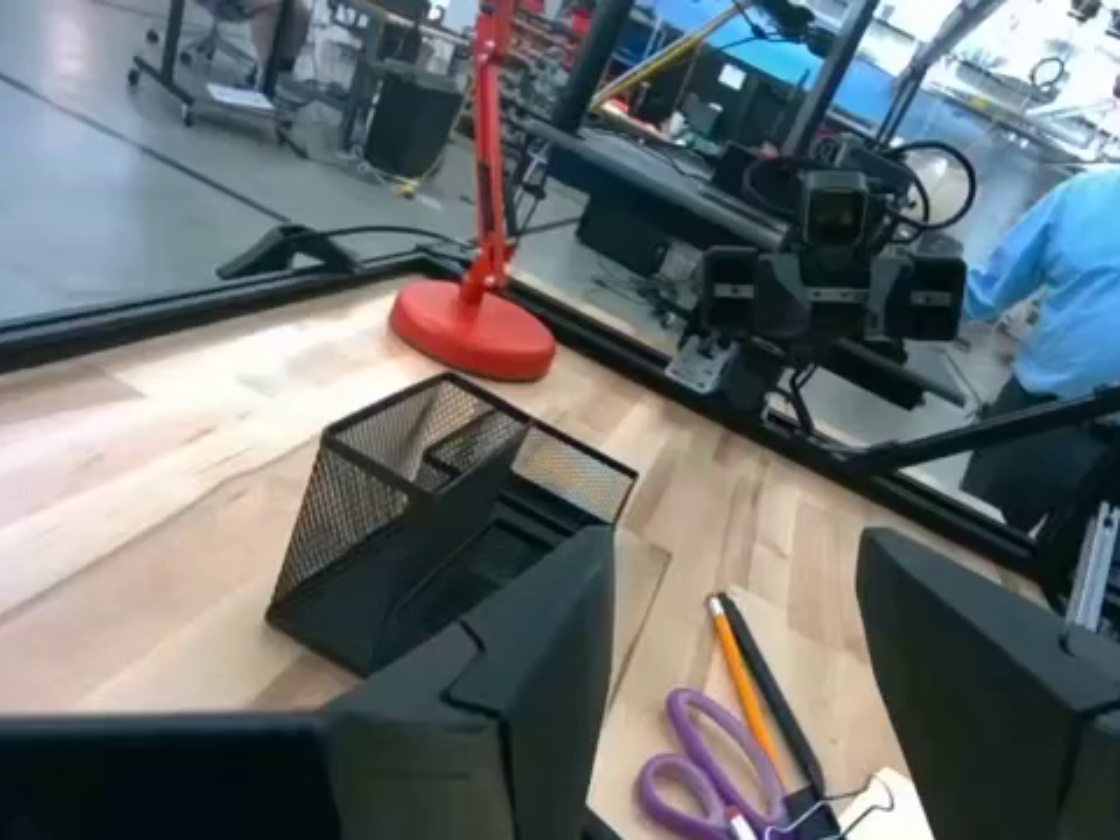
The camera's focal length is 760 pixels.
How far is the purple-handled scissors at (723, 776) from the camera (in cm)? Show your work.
Physical size ≈ 6.0 cm
Endpoints: (664, 754), (782, 799)
Size in pixels = sqrt((782 - 664)^2 + (799 - 754)^2) = 126 px
Distance from the camera = focal length * physical size / size in pixels = 760 * 6.0 / 126 = 36.2 cm
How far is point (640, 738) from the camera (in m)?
0.356
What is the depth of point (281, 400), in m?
0.500
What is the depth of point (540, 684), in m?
0.067
